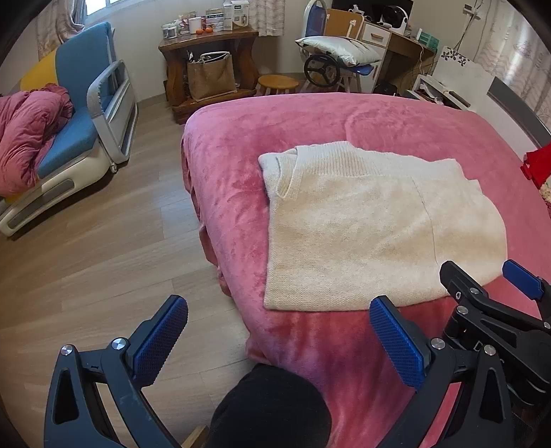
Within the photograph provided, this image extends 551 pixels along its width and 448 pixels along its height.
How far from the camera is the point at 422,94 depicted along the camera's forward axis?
129.3cm

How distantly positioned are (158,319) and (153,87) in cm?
187.8

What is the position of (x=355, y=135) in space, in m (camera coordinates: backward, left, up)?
(-0.413, -0.168, 0.188)

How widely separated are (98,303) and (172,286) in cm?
35.3

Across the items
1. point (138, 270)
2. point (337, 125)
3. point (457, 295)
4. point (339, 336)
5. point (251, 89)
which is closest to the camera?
point (457, 295)

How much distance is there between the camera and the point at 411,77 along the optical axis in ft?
4.922

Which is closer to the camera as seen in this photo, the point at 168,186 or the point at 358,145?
the point at 358,145

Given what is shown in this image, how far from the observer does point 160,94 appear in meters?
1.359

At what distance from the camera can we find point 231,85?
111.1 cm

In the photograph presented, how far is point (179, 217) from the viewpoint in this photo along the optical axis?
2.745 ft

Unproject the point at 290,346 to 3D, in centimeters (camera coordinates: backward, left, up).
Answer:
(-21.4, -1.7, -13.5)

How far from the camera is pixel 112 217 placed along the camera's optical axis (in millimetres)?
810

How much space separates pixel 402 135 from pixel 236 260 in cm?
48.1

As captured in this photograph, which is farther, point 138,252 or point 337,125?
point 138,252

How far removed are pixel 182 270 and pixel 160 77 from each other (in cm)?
151.2

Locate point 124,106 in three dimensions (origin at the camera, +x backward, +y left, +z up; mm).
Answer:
(-964, 933, 739)

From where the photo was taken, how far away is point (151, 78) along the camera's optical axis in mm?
1201

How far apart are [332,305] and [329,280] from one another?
2.9cm

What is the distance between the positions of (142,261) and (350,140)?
79.9 centimetres

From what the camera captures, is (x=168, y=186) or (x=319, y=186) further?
(x=168, y=186)

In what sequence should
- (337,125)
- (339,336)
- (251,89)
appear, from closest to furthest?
(339,336), (337,125), (251,89)

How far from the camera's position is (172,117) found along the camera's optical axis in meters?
1.253

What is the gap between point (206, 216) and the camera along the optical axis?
0.353m
